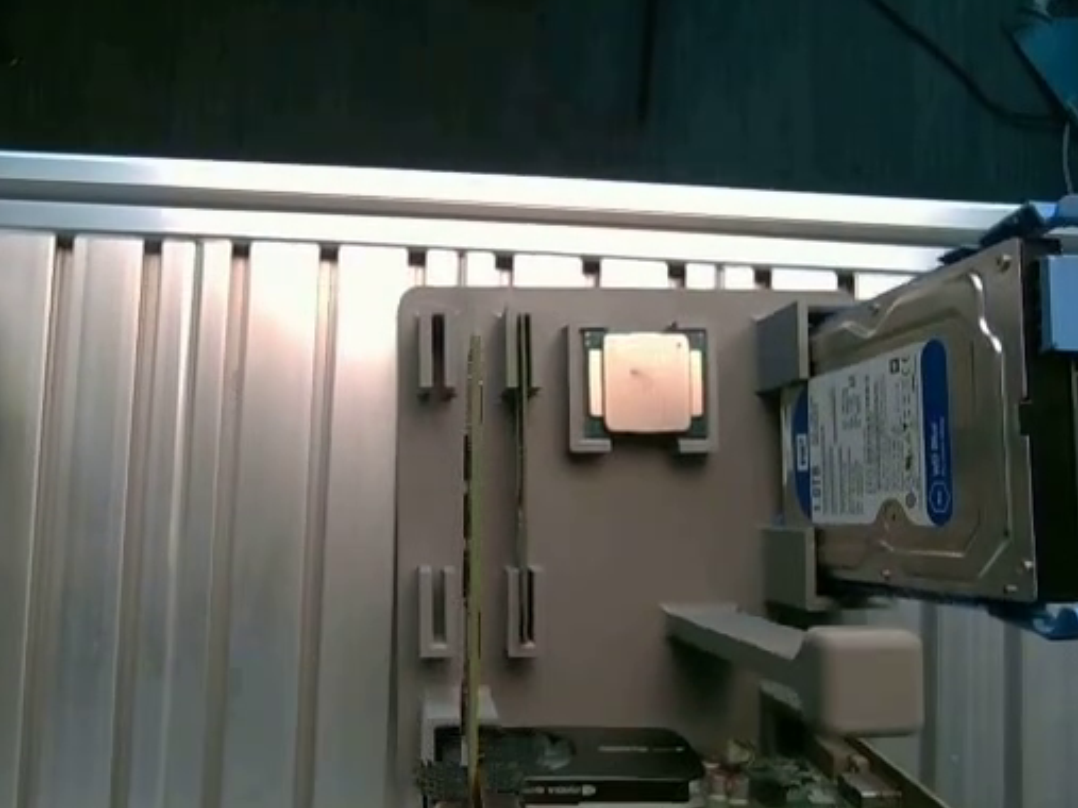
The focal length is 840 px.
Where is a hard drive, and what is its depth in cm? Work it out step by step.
Position in the image: (940, 439)
Opposite edges: (934, 270), (949, 595)
Size in the image = √((949 - 934)² + (595 - 270)²) = 325 px
True size ≈ 10.1 cm
Depth = focal length · true size / size in the image = 840 · 10.1 / 325 = 26.1 cm
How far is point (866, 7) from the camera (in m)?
1.31
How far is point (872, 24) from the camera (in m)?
1.31
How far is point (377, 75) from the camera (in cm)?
125.1
